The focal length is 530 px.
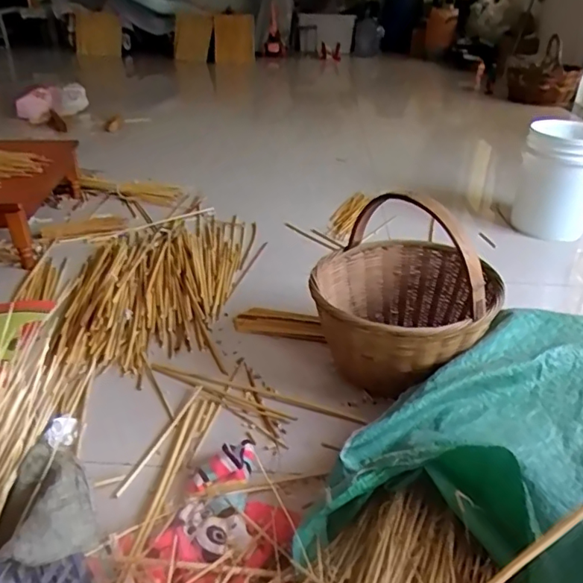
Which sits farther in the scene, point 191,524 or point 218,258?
point 218,258

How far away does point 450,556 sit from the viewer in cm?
74.8

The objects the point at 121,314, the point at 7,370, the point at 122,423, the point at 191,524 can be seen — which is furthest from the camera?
the point at 121,314

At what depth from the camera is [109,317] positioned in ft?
4.608

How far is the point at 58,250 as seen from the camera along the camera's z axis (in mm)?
1766

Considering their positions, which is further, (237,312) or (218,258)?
(218,258)

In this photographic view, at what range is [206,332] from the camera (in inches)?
56.55

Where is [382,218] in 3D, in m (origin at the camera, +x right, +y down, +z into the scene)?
(0.338, -0.272, 1.967)

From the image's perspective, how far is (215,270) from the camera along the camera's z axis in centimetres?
173.7

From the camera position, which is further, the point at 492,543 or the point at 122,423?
the point at 122,423

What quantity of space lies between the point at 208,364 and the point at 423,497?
2.139 ft

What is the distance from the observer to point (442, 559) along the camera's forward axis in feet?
2.448

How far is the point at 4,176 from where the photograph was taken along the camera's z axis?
5.698 ft

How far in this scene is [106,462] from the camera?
1.051 metres

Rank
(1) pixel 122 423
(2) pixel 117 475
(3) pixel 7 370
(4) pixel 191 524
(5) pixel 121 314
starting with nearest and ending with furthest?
(3) pixel 7 370
(4) pixel 191 524
(2) pixel 117 475
(1) pixel 122 423
(5) pixel 121 314

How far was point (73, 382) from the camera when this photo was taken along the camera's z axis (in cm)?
126.5

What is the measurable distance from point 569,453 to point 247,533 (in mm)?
547

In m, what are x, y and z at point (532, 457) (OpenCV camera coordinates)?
(0.393, 0.270, 0.857)

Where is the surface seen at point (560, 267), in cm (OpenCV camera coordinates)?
(103.5, -9.3, 202.7)

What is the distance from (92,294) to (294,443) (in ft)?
2.541

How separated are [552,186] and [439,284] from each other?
35.12 inches

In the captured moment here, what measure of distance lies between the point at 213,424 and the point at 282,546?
0.328 metres
